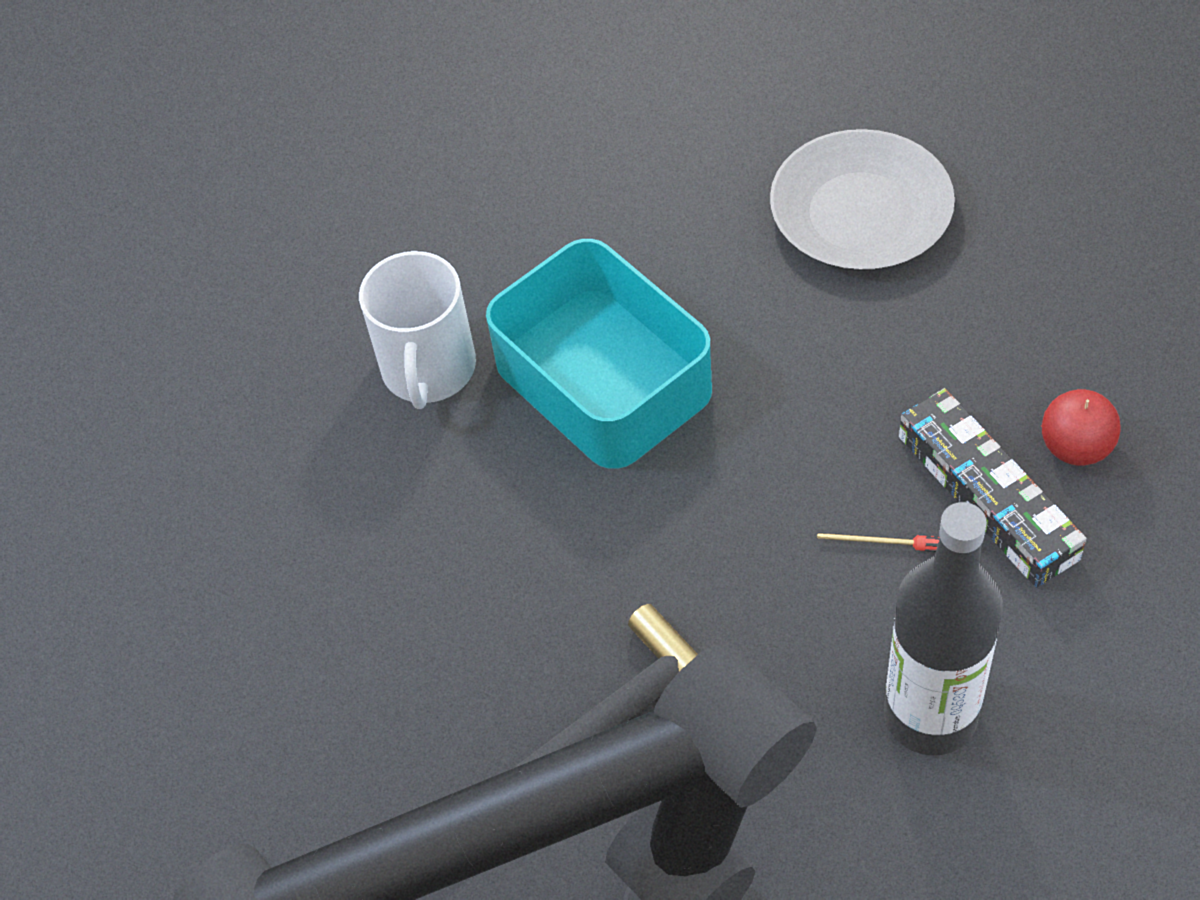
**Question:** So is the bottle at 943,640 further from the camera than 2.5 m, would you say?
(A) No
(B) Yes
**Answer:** (A) No

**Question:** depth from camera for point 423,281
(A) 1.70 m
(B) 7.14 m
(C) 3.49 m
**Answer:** (A) 1.70 m

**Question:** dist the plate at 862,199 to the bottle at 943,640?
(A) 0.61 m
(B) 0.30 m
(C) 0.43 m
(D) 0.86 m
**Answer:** (A) 0.61 m

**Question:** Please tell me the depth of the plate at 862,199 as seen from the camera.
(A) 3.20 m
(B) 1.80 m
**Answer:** (B) 1.80 m

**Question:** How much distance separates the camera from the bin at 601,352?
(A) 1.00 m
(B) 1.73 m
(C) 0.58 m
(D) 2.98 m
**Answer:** (B) 1.73 m

